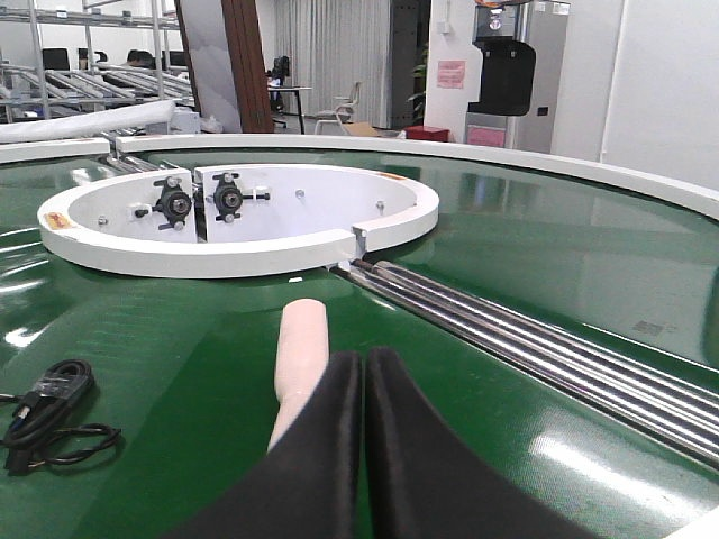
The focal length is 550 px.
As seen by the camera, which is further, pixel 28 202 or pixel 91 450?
pixel 28 202

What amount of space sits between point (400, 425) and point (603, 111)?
12.284ft

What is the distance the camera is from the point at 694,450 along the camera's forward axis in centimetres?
39.5

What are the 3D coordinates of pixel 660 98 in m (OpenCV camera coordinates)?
(1.684, -0.859, 3.152)

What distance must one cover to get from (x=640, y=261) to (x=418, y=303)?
1.198 feet

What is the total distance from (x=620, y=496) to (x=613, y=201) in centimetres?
88.2

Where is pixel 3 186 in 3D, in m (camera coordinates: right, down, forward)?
(-0.713, -0.127, 1.115)

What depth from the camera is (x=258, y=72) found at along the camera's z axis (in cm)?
206.3

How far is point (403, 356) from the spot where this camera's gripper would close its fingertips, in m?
0.40

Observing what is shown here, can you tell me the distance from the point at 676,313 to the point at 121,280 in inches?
24.95

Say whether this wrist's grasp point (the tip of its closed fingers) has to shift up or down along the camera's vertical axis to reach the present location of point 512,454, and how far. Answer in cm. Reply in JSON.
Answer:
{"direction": "down", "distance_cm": 11.2}

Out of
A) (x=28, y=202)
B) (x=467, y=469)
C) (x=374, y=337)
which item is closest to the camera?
(x=467, y=469)

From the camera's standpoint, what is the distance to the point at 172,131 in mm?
1995

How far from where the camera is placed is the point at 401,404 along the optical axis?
0.299 feet

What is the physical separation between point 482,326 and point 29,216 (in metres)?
0.77

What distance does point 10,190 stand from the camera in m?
1.10

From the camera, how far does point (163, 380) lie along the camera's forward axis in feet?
1.53

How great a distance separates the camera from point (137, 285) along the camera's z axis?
2.123 ft

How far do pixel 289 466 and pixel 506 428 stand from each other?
0.38 meters

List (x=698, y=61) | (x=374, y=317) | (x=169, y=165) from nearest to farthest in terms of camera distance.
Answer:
(x=374, y=317) → (x=169, y=165) → (x=698, y=61)

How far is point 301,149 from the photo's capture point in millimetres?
1733

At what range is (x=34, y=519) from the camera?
1.062ft

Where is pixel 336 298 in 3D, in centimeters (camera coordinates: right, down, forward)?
(-2.8, 5.5, 63.4)

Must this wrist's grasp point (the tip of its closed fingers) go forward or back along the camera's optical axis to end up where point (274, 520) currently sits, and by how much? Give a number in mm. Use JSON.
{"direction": "back", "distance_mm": 60}

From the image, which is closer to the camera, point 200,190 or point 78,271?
point 78,271

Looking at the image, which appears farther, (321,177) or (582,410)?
(321,177)

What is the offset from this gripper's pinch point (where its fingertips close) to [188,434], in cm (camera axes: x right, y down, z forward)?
(-12.4, 10.2, 28.0)
